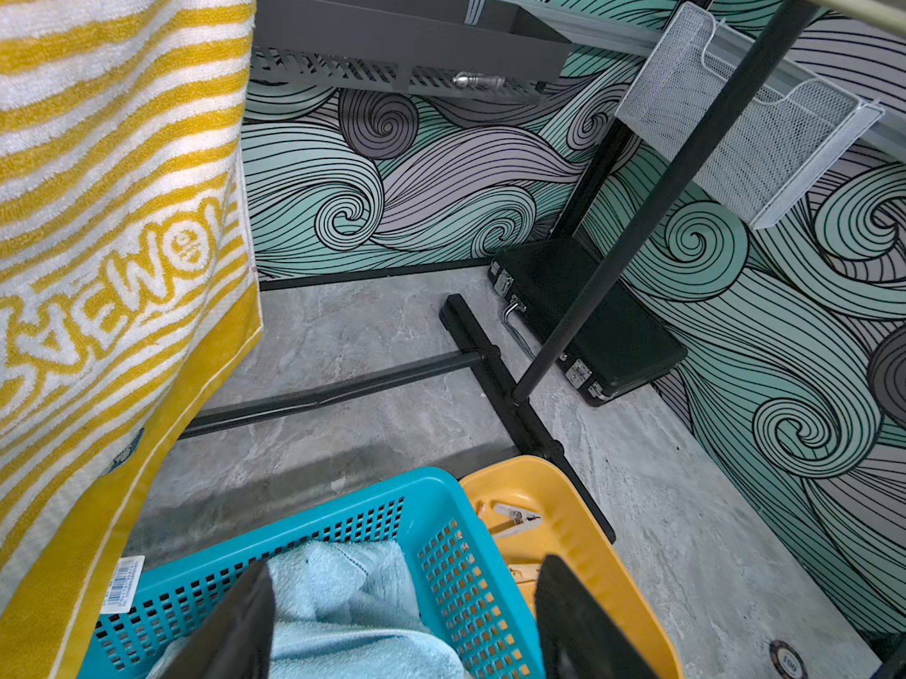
If the gripper travels 7.5 cm the way it's pointing, do its fingertips pass the point level with the label? Write 1 for yes and 0 for no.
=> 0
To get to the label, must the blue towel at (356, 647) move right or left in the picture?
=> Left.
Does moving the gripper forward 6 cm result in the fingertips passing the blue towel at (356, 647)? Write 1 for yes and 0 for no.
=> 0
